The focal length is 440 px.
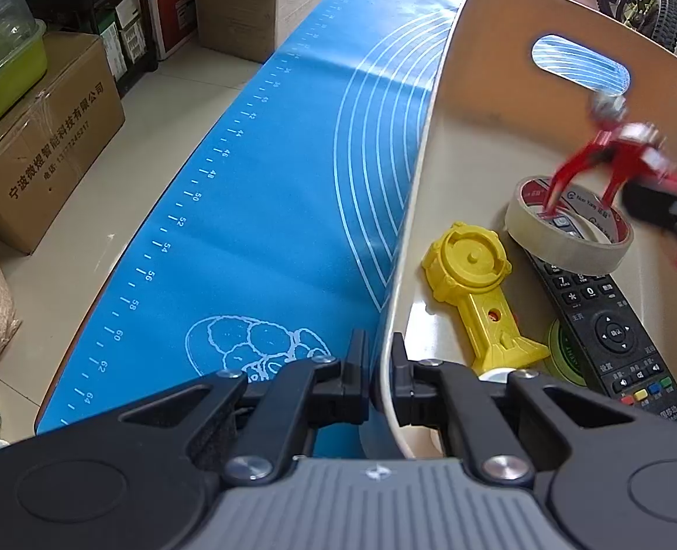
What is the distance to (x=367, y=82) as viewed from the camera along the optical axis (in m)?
0.32

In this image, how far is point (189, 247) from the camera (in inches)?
9.49

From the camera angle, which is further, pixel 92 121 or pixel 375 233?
pixel 92 121

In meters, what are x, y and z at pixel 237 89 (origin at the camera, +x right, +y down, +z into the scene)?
(-0.246, -0.429, 0.942)

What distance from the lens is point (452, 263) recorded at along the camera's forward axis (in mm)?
221

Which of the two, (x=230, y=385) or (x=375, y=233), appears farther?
(x=375, y=233)

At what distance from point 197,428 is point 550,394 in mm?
66

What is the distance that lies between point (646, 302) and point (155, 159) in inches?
34.19

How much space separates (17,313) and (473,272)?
80.3cm

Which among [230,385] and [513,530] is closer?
[513,530]

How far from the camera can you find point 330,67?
326 millimetres

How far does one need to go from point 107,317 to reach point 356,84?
9.65 inches

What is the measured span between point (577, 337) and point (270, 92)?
26.5 cm

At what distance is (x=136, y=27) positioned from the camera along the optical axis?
82.3cm

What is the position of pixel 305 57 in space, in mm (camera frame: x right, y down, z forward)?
(-30, -179, 330)

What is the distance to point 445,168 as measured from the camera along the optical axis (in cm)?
28.1

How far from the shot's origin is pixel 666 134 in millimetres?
248

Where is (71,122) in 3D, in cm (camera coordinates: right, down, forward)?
(-51.9, -27.4, 68.6)

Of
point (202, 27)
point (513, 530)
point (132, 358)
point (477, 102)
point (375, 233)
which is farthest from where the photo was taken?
point (202, 27)

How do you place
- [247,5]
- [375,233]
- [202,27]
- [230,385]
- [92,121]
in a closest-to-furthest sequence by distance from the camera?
[230,385] → [375,233] → [92,121] → [247,5] → [202,27]

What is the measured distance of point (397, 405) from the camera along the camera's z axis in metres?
0.10

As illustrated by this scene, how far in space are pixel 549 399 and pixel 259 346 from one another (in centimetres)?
16.7

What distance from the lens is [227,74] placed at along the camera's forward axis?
0.96 meters
